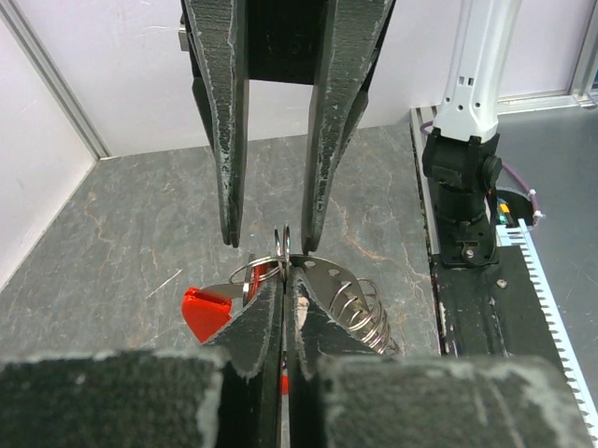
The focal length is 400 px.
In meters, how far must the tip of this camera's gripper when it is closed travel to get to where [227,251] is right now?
0.501

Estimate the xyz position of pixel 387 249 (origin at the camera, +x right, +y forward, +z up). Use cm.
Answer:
(12.5, 57.8, -3.7)

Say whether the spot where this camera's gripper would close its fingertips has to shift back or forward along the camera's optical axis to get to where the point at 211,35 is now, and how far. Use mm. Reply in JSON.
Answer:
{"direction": "back", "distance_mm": 34}

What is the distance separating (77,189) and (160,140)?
8.38 inches

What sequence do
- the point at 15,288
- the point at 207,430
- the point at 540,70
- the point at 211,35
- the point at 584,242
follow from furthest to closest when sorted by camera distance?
the point at 540,70
the point at 15,288
the point at 584,242
the point at 211,35
the point at 207,430

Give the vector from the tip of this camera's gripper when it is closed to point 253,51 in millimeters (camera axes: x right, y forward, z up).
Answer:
(-13, 14, 89)

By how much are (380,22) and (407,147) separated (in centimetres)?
64.7

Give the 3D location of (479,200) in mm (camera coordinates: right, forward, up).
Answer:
(240, 540, 32)

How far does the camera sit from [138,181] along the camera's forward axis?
0.834m

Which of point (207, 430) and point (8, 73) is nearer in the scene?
point (207, 430)

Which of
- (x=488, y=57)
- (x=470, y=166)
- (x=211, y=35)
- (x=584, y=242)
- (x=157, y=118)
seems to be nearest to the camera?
(x=211, y=35)

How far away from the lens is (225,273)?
606 millimetres

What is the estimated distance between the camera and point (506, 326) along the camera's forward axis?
1.511 ft

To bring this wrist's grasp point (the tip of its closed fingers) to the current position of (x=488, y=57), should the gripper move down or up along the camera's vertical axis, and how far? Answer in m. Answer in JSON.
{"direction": "up", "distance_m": 0.193}

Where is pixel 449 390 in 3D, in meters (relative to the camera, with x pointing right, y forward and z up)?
(0.012, 0.032, -0.013)

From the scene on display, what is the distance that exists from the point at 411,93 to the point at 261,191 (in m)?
0.354

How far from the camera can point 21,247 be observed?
0.740 meters

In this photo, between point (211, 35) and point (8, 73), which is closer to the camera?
point (211, 35)

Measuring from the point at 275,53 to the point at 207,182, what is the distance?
25.16 inches

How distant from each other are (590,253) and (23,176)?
94.5cm

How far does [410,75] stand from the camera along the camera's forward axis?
766 millimetres

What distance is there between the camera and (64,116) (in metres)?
0.875

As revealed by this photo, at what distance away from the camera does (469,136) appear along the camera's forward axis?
46.4 cm

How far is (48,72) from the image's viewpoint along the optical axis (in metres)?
0.819

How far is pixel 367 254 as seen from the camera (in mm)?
579

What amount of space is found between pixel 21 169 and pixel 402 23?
2.480 feet

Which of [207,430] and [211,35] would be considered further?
[211,35]
